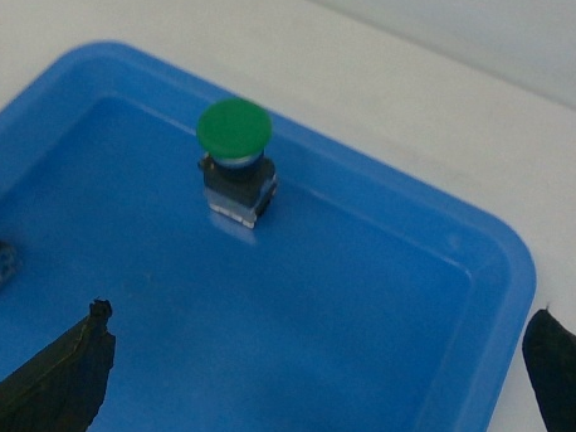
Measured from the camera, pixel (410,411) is 0.263 metres away.
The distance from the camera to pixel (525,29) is 0.386 metres.
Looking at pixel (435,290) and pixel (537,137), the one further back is pixel (537,137).
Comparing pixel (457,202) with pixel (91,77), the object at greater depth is pixel (91,77).
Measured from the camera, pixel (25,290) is 0.287 metres away.
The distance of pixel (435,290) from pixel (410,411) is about 0.071 metres.
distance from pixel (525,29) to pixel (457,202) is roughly 0.181 metres
